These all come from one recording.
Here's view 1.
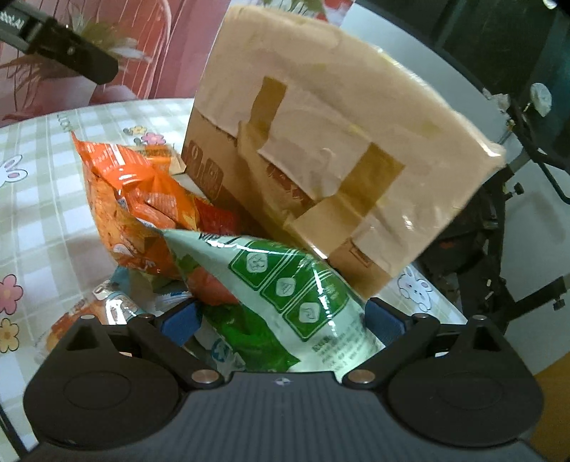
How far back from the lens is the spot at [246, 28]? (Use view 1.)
around 19.4 centimetres
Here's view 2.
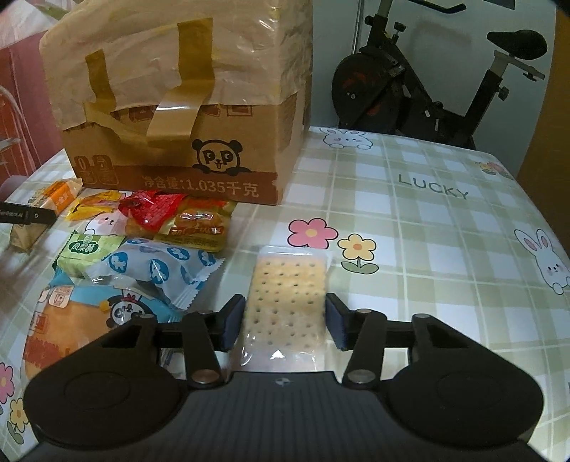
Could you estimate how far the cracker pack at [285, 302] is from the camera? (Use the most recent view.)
around 12.9 centimetres
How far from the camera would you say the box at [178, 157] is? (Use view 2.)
around 22.1 centimetres
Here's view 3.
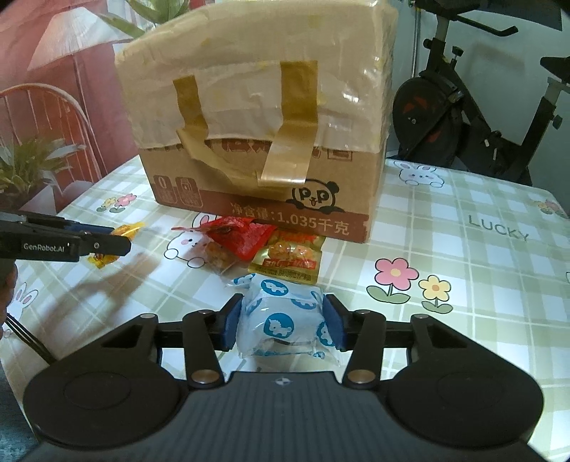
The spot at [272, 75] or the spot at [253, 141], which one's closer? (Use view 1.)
the spot at [272, 75]
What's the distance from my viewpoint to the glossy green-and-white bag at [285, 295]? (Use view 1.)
around 11.2 centimetres
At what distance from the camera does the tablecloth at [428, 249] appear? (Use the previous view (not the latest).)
around 19.9 centimetres
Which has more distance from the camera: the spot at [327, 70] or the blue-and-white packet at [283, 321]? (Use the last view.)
the spot at [327, 70]
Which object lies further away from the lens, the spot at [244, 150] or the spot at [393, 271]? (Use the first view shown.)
the spot at [244, 150]
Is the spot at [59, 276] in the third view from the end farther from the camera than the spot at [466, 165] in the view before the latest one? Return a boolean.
false
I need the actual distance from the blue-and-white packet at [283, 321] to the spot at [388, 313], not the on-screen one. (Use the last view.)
around 11.0 centimetres
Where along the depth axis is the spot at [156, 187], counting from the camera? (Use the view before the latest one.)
around 25.3 centimetres
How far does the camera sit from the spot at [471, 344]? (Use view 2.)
around 5.9 centimetres
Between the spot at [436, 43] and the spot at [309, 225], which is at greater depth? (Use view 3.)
the spot at [436, 43]
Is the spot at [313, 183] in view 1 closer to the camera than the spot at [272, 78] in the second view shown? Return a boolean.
false
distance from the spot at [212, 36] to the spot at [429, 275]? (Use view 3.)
around 27.7 centimetres
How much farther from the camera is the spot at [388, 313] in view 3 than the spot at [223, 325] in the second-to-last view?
9.3 centimetres
